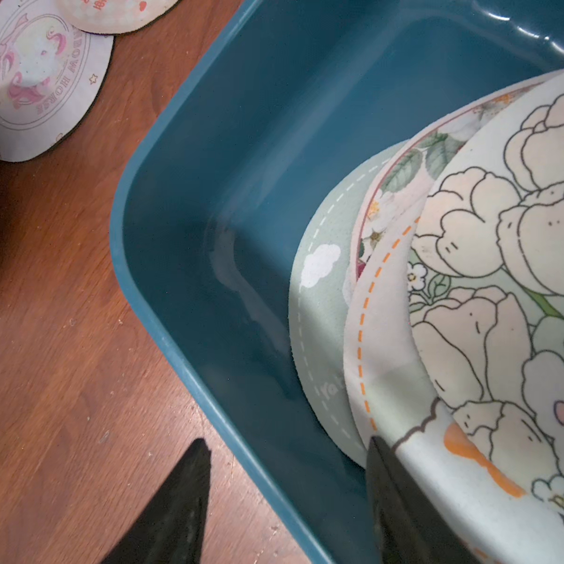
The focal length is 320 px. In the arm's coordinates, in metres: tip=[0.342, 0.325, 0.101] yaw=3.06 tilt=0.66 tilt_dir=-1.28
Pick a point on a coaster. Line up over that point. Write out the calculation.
Coaster: pixel (40, 63)
Where the gripper would land: (331, 402)
Gap right in the picture ≈ -0.243 m
Gap up in the picture ≈ 0.239 m
Picture right, in the arm's axes = (cos(yaw), sin(yaw)) = (cos(3.06), sin(3.06)) = (-0.997, 0.082)
Picture up, in the arm's axes = (-sin(yaw), cos(yaw)) = (-0.082, -0.997)
Move = gap right · picture right + gap up · picture up = -0.243 · (-0.997, 0.082) + 0.239 · (-0.082, -0.997) = (0.223, -0.258) m
Target = tip + move = (0.342, 0.325) + (0.223, -0.258) = (0.565, 0.067) m
Length of the move = √(0.223² + (-0.258)²) = 0.341 m
Lined up before moving (within 0.02 m)? 0.341 ≥ 0.02, so no
